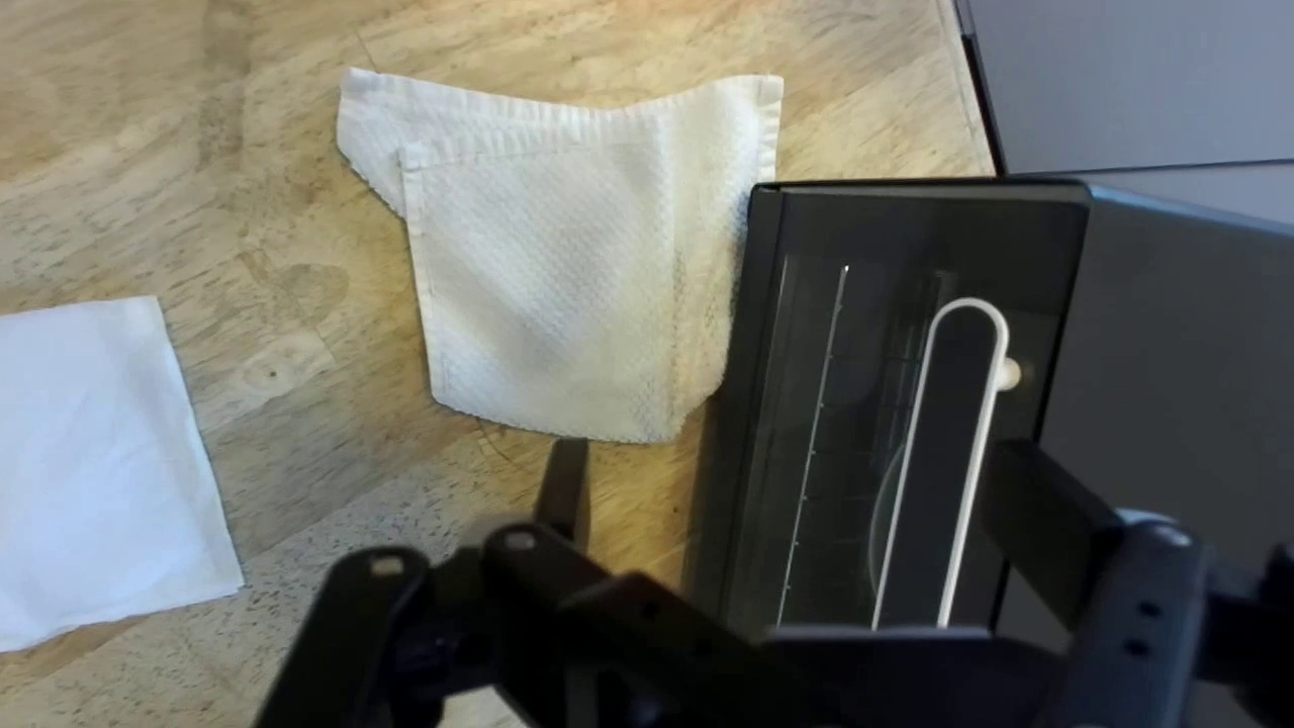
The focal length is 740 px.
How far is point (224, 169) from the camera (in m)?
0.324
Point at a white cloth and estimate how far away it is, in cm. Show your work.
Location: (114, 534)
Opposite edges: (42, 311), (122, 617)
Apparent size = sqrt((122 - 42)^2 + (617 - 311)^2) = 316 px
Actual size ≈ 14.2 cm
Distance from the camera = focal length * actual size / apparent size = 740 * 14.2 / 316 = 33.3 cm
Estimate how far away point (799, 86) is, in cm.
41.2
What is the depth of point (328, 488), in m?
0.369
